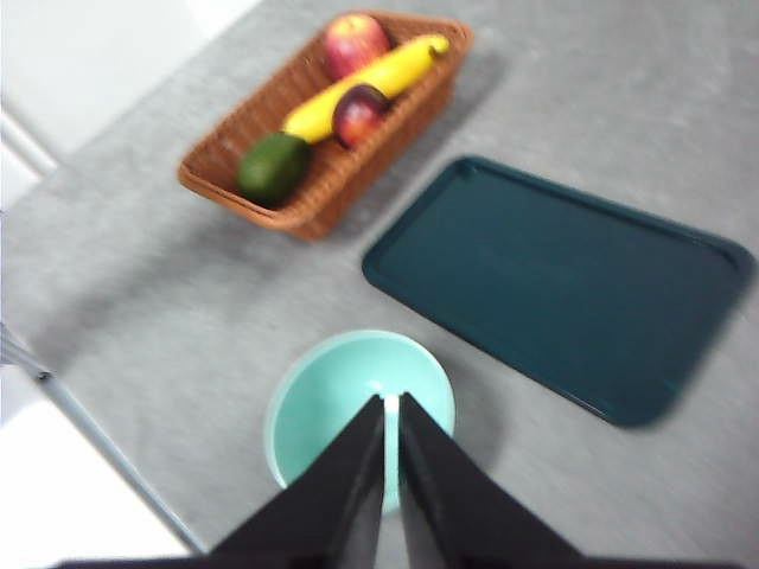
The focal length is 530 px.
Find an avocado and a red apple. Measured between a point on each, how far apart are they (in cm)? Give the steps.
Avocado: at (273, 166), depth ≈ 51.1 cm
Red apple: at (357, 40), depth ≈ 55.7 cm
Offset in the image plane ≈ 16.0 cm
Depth offset = 55.7 − 51.1 = 4.6 cm
Straight-line distance = √(offset in the image plane² + depth offset²) = √(16.0² + 4.6²) = 16.6 cm
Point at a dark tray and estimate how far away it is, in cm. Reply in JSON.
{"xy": [599, 296], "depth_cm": 39.1}
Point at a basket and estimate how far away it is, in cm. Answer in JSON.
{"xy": [340, 172], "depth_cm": 46.1}
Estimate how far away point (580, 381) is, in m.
0.359
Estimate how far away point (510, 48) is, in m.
0.602
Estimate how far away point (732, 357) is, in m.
0.345
